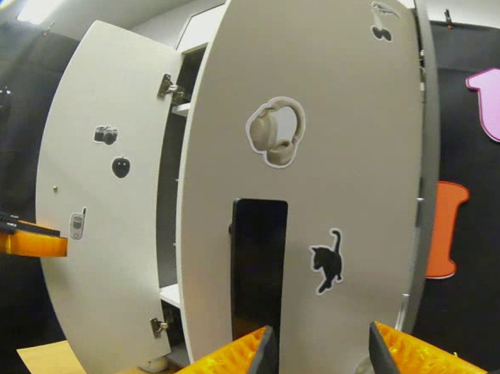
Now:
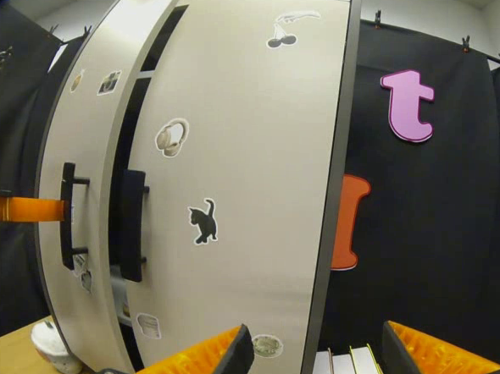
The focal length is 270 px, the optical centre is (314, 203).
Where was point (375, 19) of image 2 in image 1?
[446, 19]
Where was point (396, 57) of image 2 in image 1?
[476, 56]
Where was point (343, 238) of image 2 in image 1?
[440, 245]
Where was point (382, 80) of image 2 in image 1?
[468, 82]
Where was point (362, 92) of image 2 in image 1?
[450, 96]
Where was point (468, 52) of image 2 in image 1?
out of view
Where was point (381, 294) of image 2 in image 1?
[477, 304]
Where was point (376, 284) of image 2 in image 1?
[472, 295]
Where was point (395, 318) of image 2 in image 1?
[487, 330]
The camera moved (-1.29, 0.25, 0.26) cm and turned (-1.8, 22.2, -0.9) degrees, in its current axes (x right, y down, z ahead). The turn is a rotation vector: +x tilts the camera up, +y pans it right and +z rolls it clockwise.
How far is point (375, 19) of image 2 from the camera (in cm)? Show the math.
In image 1: (446, 19)
Lens distortion: too large to triangulate
Depth by eye: about 68.6 cm
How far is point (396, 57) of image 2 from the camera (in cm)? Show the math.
In image 1: (476, 56)
Lens distortion: too large to triangulate
Depth by eye: about 66.9 cm
